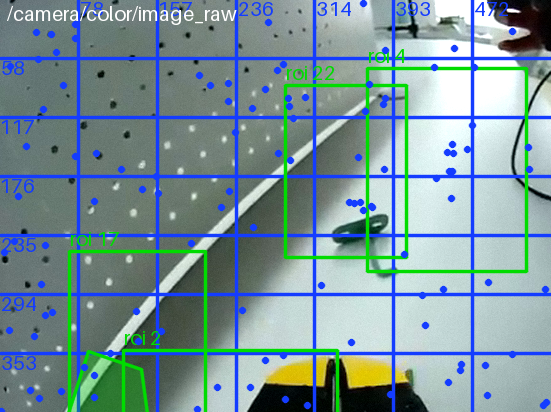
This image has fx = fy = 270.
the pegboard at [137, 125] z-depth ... 17 centimeters
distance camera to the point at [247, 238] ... 24 centimeters
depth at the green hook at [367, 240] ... 19 centimeters
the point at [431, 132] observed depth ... 30 centimeters
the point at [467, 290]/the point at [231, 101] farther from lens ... The point at [231, 101]
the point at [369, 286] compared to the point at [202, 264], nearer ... The point at [369, 286]
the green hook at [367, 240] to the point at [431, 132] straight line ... 21 centimeters
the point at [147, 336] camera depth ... 19 centimeters
